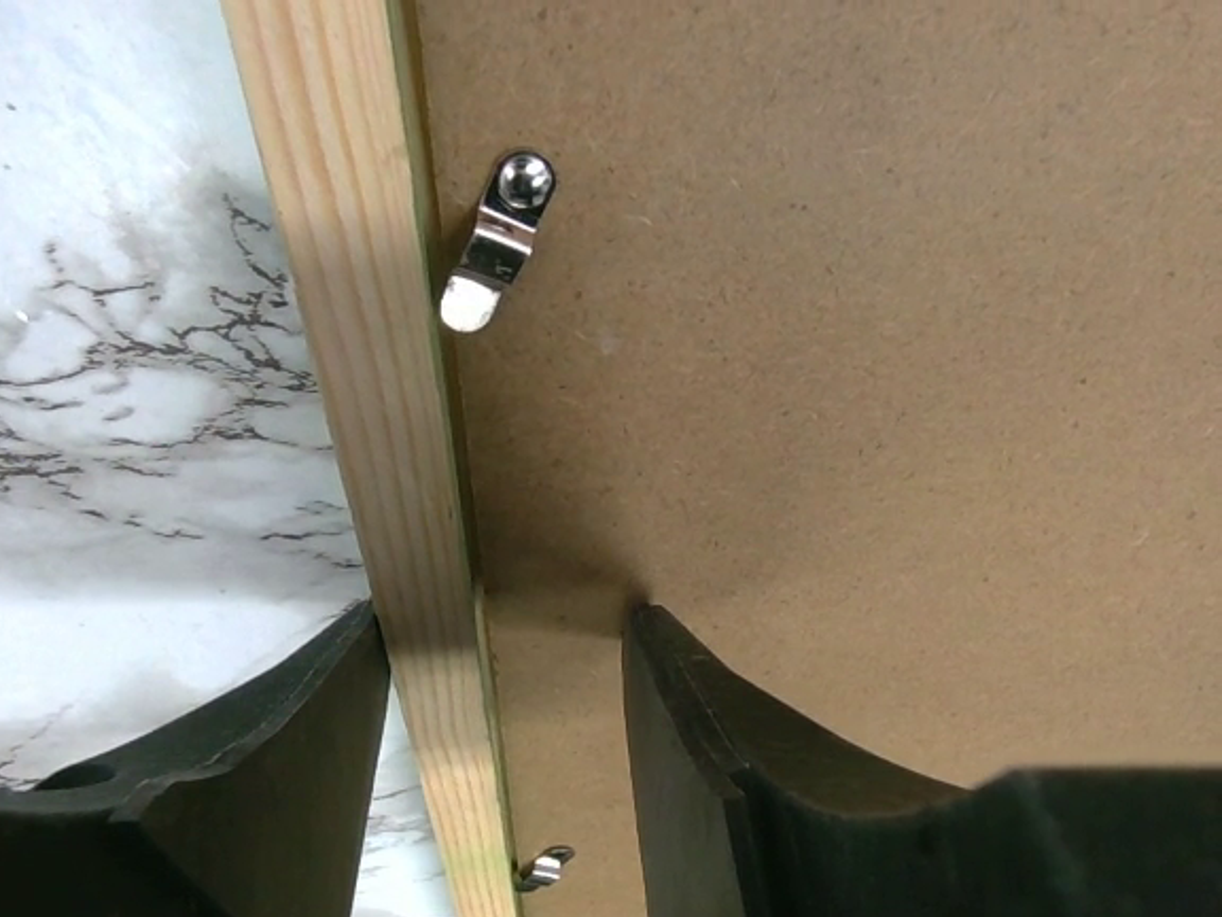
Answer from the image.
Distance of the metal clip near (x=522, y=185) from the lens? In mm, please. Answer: 104
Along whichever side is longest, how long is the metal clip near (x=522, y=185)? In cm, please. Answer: 2.4
